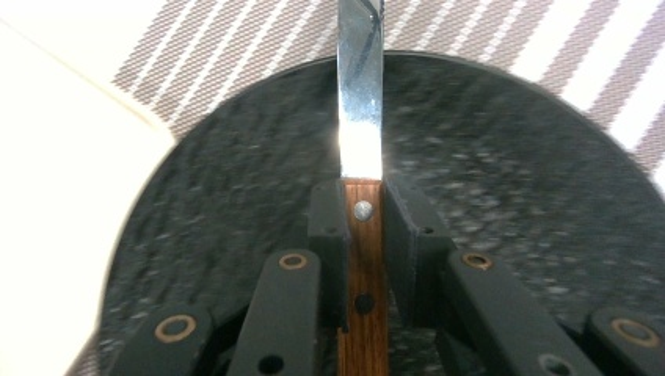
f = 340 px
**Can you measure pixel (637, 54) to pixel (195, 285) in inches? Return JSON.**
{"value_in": 7.8}

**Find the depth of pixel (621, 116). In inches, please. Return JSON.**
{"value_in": 5.4}

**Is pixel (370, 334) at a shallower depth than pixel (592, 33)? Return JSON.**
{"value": true}

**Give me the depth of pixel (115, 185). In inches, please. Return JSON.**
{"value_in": 6.0}

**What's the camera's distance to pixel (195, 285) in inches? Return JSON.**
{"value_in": 5.2}

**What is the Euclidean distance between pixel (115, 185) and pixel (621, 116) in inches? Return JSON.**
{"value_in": 8.5}

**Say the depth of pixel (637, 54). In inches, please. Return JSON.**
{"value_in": 5.4}

